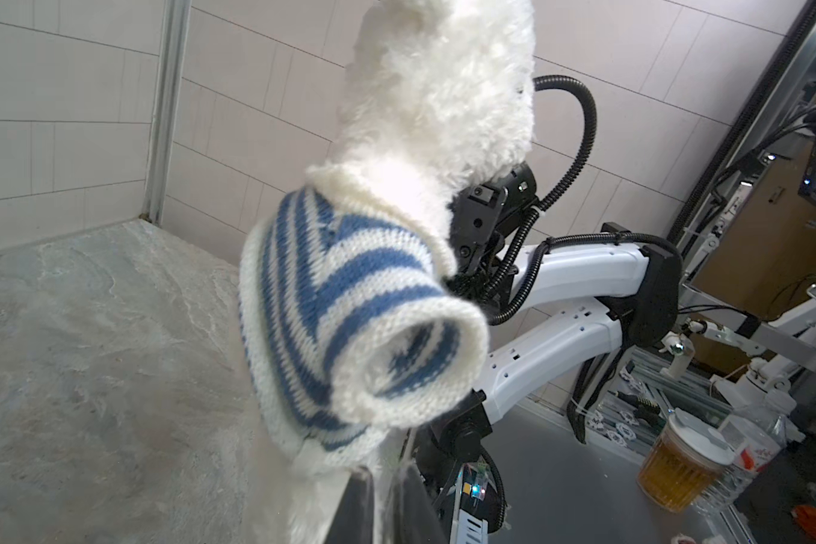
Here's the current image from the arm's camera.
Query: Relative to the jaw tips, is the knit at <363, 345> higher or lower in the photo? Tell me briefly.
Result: In the photo, the knit at <363, 345> appears higher than the jaw tips.
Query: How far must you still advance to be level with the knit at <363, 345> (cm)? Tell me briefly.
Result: The gripper's remaining advance to be level with the knit at <363, 345> is 3.6cm.
